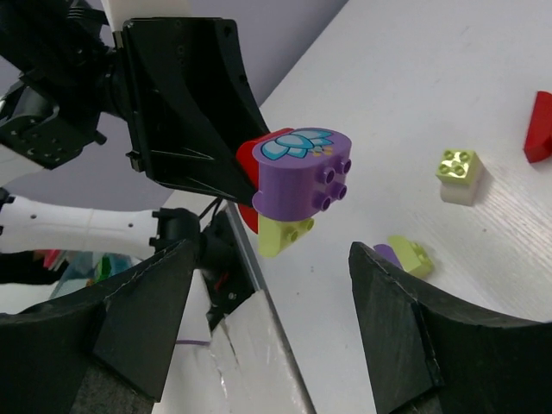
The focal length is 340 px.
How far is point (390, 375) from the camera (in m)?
0.09
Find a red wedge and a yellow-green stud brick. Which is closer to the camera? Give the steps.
Red wedge: at (539, 129), depth ≈ 31.2 cm
Yellow-green stud brick: at (458, 164), depth ≈ 34.6 cm
Compare the depths: 31.2 < 34.6
Closer: red wedge
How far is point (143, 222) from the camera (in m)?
0.49
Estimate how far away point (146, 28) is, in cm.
18.7
